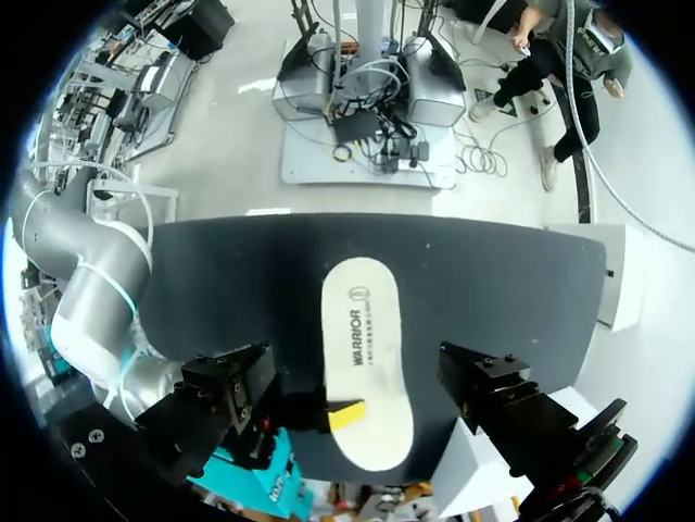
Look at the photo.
nearer to lens (pixel 288,98 / pixel 453,231):
pixel 453,231
depth at pixel 407,317:
34.4 centimetres
less depth (pixel 248,191 vs pixel 493,287):
pixel 493,287
pixel 275,332 z-depth:
36.3 centimetres
camera range to pixel 428,321:
34.3 centimetres
point-to-point distance pixel 493,287–pixel 288,98:
93.1 centimetres
